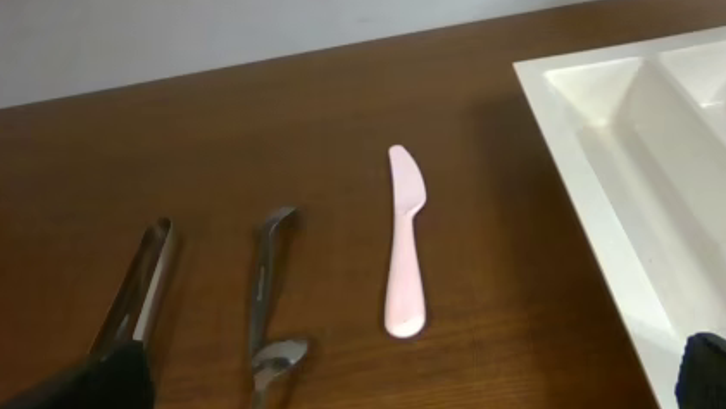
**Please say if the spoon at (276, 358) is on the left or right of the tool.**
From what I can see, left.

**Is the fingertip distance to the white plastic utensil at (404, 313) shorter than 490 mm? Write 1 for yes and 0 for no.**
1

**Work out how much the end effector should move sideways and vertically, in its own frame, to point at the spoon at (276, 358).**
The gripper should go 74 mm left and 144 mm down.

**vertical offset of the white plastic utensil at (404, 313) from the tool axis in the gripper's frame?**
Shift 130 mm down.

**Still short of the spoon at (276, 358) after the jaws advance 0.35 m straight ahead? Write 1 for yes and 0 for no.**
0

